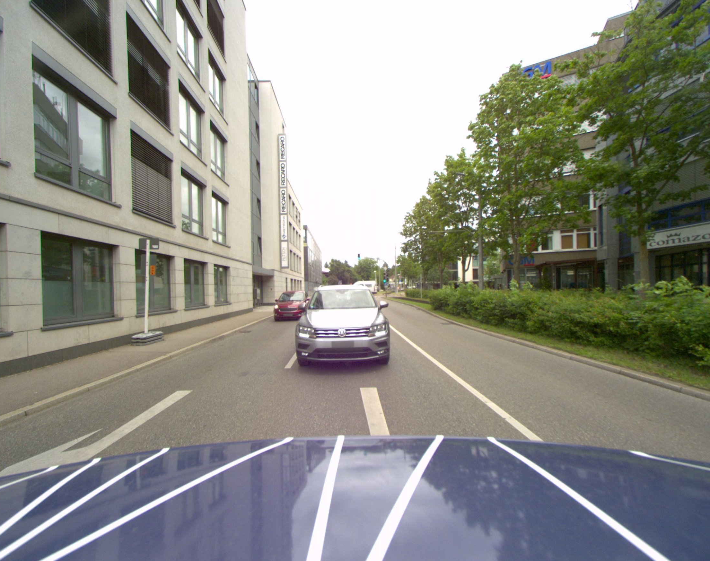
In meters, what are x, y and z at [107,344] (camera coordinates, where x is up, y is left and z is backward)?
(-1.65, 6.44, -7.23)

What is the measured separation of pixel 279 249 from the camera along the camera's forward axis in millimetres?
28915

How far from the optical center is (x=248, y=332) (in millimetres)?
11686

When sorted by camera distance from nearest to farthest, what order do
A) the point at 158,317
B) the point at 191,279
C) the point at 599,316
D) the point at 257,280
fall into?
the point at 599,316 → the point at 158,317 → the point at 191,279 → the point at 257,280

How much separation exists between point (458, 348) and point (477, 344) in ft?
3.31

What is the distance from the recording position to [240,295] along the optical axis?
674 inches

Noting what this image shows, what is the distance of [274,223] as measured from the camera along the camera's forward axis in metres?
26.9

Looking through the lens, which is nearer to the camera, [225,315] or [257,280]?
[225,315]

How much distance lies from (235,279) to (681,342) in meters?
16.9

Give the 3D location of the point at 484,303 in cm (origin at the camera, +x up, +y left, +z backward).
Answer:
(-91, -490, -1141)

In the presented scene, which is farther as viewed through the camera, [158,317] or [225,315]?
[225,315]

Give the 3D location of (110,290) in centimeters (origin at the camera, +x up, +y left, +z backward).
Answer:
(-27, 668, -763)

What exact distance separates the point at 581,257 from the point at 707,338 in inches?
1012

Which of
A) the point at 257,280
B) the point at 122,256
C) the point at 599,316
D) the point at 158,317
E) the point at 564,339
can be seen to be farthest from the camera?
the point at 257,280

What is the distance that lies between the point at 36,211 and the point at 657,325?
11.9 m

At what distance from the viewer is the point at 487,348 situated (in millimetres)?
8269

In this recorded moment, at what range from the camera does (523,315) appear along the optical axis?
8.92 meters

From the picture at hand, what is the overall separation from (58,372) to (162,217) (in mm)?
6017

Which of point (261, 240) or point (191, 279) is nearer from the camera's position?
point (191, 279)

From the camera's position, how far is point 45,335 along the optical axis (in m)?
5.65

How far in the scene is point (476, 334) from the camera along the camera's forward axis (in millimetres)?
10635

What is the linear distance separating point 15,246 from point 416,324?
41.4ft

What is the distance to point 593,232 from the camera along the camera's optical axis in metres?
25.9
